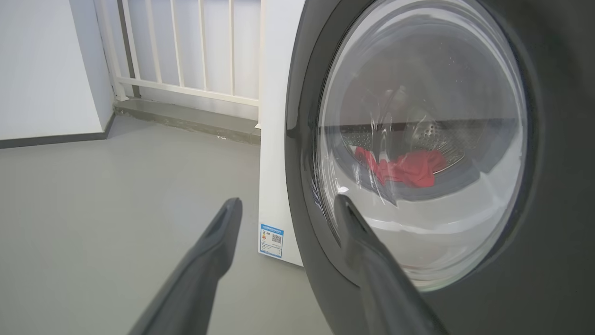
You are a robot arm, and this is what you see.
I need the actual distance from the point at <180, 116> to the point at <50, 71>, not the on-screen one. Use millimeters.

583

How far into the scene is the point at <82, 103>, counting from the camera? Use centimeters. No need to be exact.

108

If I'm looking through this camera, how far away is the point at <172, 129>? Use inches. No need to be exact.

53

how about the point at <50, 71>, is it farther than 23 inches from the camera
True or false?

True

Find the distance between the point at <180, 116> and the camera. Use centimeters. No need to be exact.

128

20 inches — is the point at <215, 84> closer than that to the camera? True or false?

False

